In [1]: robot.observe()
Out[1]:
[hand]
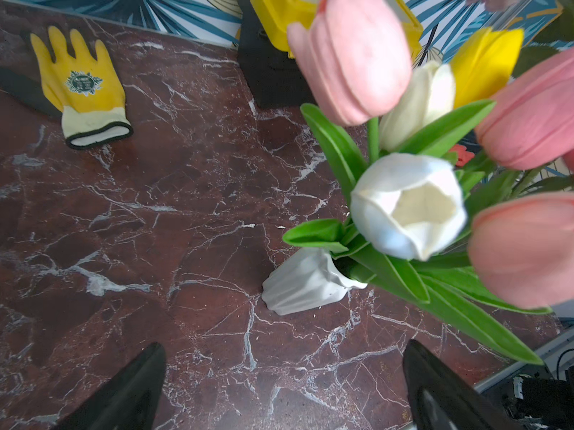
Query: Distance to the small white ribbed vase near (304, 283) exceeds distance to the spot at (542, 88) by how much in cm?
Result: approx. 13.0 cm
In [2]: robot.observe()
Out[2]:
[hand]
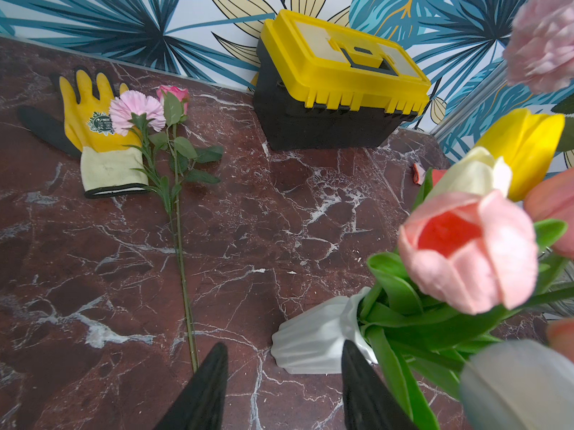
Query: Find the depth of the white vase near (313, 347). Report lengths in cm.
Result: approx. 23.8 cm
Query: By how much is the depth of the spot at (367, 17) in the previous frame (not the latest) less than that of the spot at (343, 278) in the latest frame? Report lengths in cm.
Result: 34.6 cm
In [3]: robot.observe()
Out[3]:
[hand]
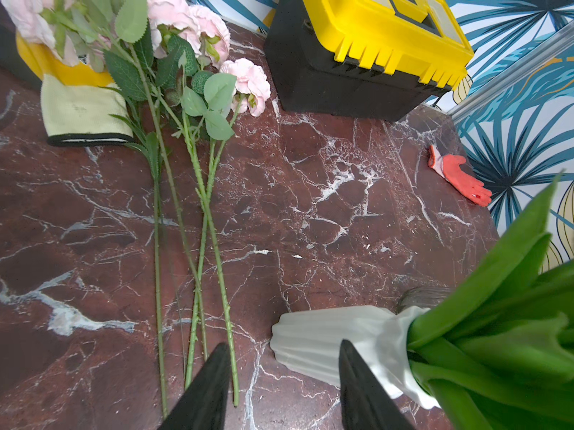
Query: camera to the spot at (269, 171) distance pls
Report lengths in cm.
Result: approx. 37.0 cm
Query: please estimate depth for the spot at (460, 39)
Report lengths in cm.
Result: approx. 44.4 cm
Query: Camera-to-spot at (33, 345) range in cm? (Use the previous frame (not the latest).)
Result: approx. 23.8 cm
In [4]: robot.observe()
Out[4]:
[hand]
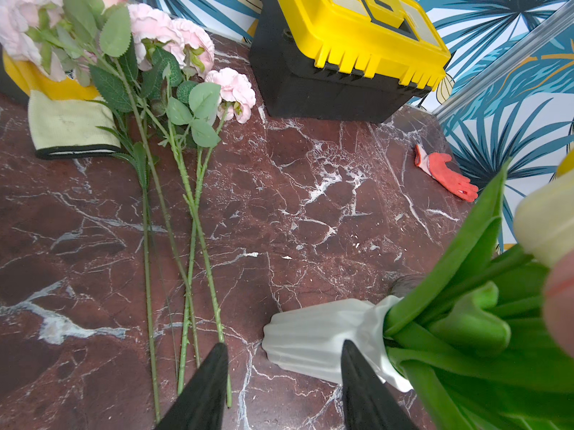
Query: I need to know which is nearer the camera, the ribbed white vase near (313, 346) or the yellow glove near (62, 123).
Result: the ribbed white vase
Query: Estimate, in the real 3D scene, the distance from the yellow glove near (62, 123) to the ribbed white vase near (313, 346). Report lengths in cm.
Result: approx. 33.9 cm
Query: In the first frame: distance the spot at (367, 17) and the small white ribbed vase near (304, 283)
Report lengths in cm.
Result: approx. 19.1 cm
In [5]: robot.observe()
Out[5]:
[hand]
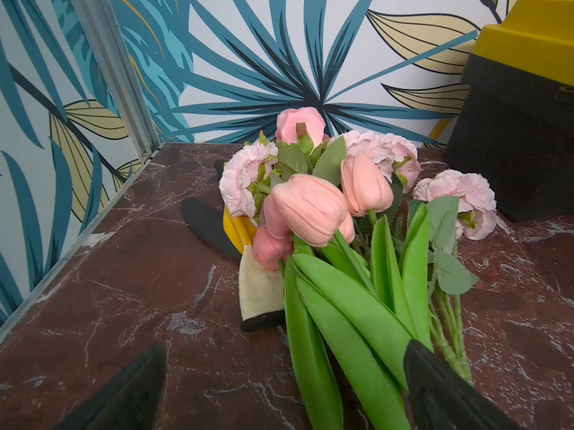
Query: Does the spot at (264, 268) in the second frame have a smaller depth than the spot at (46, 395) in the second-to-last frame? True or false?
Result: false
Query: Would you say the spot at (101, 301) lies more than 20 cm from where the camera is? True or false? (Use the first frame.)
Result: true
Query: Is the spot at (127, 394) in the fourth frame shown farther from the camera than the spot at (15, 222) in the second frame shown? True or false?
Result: false
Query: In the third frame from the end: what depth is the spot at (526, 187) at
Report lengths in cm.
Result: approx. 66.5 cm
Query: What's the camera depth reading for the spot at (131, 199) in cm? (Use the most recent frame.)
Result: approx. 31.2 cm
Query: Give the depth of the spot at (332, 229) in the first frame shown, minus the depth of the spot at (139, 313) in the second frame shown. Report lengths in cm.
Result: -15.0 cm
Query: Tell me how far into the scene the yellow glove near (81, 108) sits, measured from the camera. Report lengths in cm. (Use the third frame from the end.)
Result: approx. 25.7 cm
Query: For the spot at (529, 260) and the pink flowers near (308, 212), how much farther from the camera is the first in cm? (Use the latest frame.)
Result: approx. 10.8 cm
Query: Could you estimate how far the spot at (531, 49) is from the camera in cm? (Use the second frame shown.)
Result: approx. 15.4 cm
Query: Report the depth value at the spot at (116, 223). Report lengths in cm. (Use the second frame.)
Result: approx. 32.1 cm
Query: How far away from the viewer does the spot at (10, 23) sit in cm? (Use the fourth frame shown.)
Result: approx. 22.7 cm
